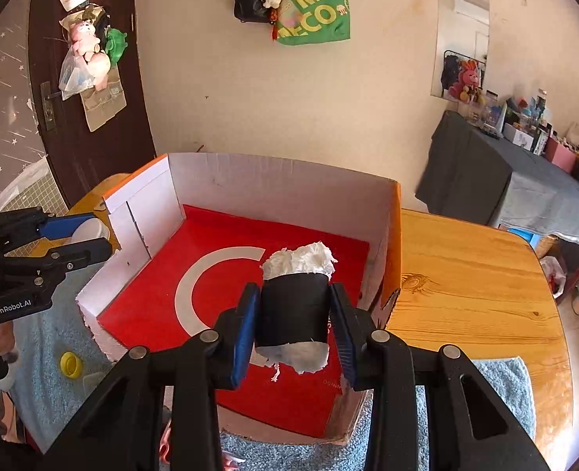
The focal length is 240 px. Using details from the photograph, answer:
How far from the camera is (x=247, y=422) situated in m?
0.154

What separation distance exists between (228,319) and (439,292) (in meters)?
0.260

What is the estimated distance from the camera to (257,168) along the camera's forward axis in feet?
0.950

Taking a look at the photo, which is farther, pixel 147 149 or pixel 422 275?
pixel 147 149

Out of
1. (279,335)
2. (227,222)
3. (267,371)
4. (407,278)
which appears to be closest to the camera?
(279,335)

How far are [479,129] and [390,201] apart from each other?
94.4cm

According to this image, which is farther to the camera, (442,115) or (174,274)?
(442,115)

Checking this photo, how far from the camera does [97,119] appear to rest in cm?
106.0

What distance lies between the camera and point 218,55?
1108 mm

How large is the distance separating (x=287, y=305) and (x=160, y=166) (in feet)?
0.873

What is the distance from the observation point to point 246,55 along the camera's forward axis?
107.6 cm

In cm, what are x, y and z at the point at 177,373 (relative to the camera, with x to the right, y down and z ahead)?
(-3.2, 4.0, 5.7)

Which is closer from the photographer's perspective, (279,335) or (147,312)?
(279,335)

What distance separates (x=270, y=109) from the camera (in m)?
1.246

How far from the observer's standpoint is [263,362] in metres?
0.197

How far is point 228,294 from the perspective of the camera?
0.256 m

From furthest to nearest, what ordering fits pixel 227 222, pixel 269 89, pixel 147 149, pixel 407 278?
pixel 147 149, pixel 269 89, pixel 227 222, pixel 407 278

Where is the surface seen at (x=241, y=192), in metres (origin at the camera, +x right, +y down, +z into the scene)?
(-0.064, -0.057, 0.318)

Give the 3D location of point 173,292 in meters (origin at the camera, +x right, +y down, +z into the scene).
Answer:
(-0.134, 0.066, 0.254)

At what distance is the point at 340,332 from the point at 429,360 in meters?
0.036

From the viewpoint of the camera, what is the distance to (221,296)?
252 millimetres

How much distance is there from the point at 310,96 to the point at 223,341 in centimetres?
129.3

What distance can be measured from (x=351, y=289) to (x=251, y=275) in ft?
0.371
